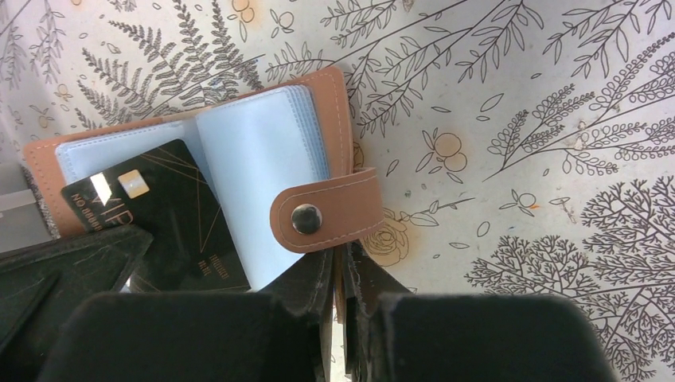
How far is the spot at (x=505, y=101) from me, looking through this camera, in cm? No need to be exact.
12 centimetres.
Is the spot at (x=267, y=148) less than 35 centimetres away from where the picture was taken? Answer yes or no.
Yes.
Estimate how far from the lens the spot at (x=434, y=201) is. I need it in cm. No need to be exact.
14 centimetres.
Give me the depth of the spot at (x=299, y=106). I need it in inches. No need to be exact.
5 inches.
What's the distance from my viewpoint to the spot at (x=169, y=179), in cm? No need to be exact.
16 centimetres.
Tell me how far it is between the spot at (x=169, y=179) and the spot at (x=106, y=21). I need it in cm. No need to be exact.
10 centimetres.
